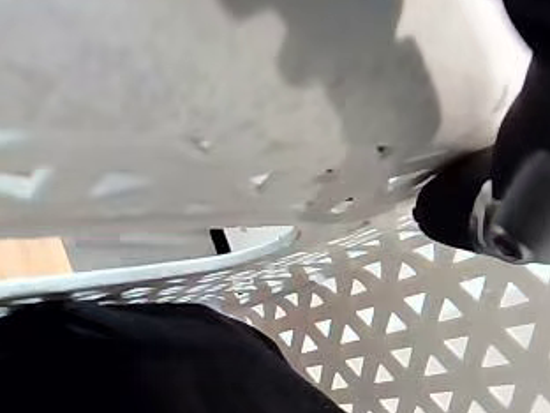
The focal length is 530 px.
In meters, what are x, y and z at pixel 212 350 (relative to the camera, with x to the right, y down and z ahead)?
(-0.018, 0.041, 0.147)

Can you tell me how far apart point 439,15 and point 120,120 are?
0.217ft

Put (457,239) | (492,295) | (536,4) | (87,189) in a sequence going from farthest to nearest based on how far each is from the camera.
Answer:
(492,295)
(457,239)
(87,189)
(536,4)

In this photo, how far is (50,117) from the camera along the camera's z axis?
7.7 cm

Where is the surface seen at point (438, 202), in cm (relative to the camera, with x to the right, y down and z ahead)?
(4.0, -0.1, 13.5)

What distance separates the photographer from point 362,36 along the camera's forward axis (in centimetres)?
9.8

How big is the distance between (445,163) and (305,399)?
0.073 m

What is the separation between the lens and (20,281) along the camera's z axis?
12.8 cm

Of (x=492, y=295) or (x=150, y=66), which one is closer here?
(x=150, y=66)

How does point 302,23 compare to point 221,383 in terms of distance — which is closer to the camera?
point 302,23

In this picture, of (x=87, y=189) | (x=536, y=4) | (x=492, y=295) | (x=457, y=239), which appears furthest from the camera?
(x=492, y=295)

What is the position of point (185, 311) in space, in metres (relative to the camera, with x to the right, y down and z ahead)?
(-0.029, 0.034, 0.167)

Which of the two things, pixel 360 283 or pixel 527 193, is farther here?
pixel 360 283

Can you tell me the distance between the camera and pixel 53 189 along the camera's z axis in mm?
90

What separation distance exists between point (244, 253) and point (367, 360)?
94 mm

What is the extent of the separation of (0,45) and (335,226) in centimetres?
10.8

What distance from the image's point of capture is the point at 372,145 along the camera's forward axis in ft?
0.390

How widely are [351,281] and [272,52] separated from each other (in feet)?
0.549

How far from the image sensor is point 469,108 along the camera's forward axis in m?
0.124

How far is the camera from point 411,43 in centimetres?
10.7

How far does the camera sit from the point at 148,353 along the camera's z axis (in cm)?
14.1

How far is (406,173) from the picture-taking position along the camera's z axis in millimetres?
132

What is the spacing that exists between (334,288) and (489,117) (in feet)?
0.441
